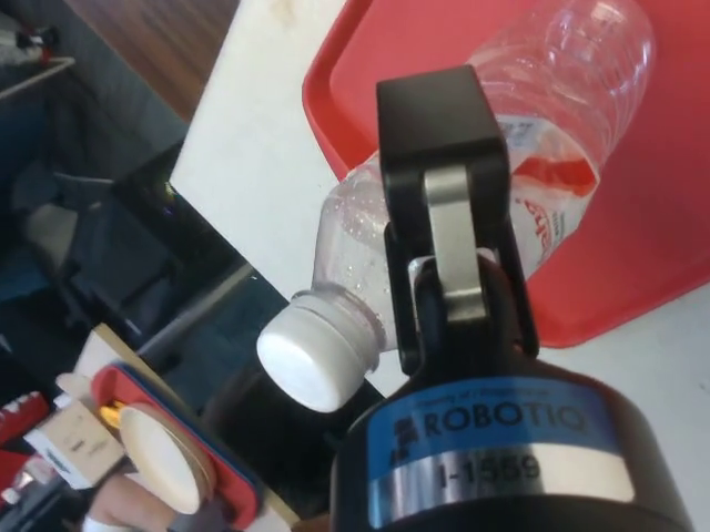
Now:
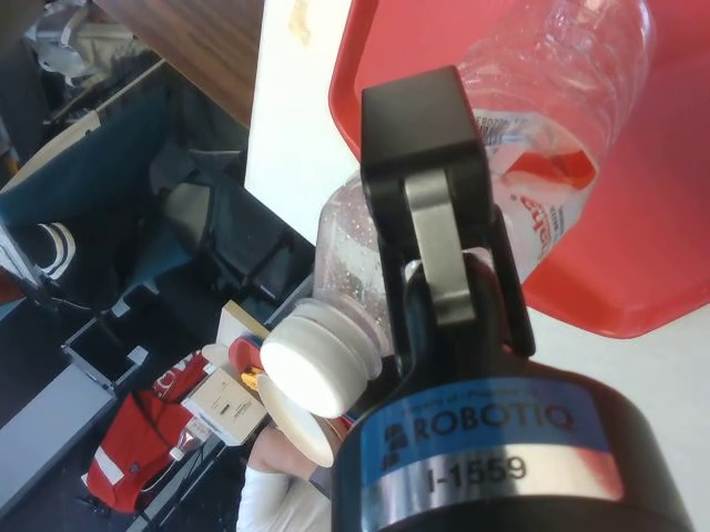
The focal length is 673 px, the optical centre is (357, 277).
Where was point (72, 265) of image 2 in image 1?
out of view
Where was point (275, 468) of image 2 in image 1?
[120, 520]
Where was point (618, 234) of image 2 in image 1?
[576, 244]
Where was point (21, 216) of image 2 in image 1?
out of view
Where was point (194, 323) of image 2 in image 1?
[35, 361]
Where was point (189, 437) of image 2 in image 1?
[27, 478]
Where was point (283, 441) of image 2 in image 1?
[134, 490]
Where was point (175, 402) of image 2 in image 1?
[2, 447]
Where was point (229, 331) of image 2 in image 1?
[95, 358]
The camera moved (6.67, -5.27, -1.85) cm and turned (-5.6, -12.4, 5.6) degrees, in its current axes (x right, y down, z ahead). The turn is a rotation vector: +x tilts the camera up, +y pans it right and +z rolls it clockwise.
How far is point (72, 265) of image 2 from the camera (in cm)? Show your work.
Match in image 1: out of view, so can't triangulate
Depth by eye ≈ 188.3 cm
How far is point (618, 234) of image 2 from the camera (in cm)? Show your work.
Match in image 1: (576, 244)
Lens distortion: small
With the camera's turn undone = (576, 244) rotated by (5.6, 12.4, -5.6) degrees = (748, 139)
Parallax in x = 748 − 618 = 130 px
Pixels from centre = 748 − 357 = 391 px
Depth = (focal length × move right − pixels from centre × move ahead) / parallax = (673 × 6.67 − 391 × (-1.85)) / 130 = (4488.91 − (-723.35)) / 130 = 5212.26 / 130 = 40.1 cm
